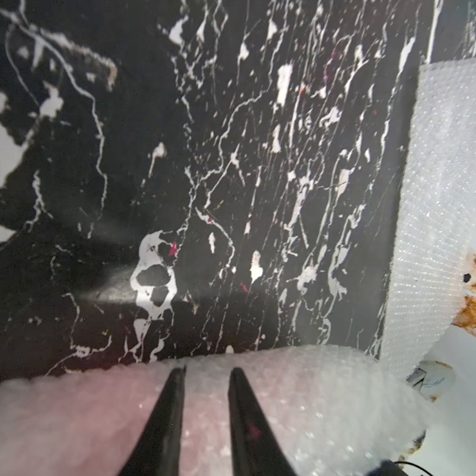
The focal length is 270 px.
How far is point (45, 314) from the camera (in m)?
0.104
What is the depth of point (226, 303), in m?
0.161
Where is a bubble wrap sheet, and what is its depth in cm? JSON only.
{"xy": [461, 95], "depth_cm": 28.8}
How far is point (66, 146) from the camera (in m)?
0.095
